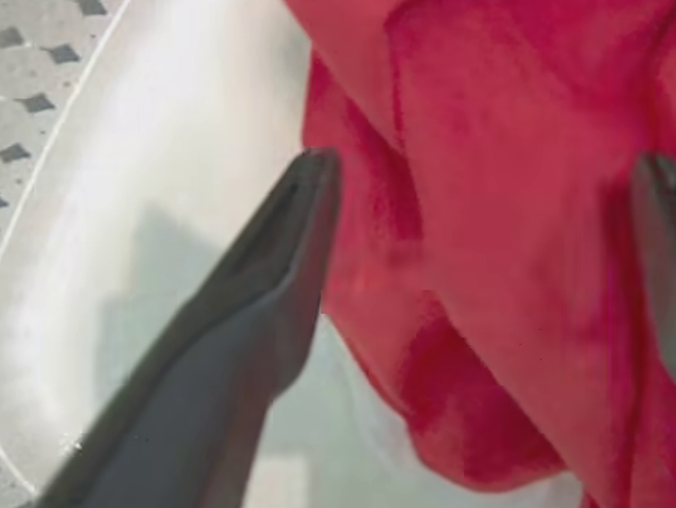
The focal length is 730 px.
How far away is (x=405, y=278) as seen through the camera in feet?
0.479

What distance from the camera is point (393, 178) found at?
0.462 feet

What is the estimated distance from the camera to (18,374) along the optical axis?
0.192 meters

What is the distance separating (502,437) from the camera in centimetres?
15.9

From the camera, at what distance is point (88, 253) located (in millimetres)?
194

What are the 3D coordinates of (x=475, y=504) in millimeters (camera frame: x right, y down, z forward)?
(35, 63, 192)

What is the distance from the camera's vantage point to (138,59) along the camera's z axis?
6.81 inches

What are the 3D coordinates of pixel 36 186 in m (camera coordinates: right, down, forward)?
(-0.065, -0.016, 0.173)

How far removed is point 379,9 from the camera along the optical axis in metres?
0.119

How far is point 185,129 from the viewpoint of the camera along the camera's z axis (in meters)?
0.189

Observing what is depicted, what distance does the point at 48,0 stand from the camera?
139 millimetres

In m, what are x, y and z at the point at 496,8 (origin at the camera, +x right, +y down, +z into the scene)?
(0.027, -0.042, 0.120)
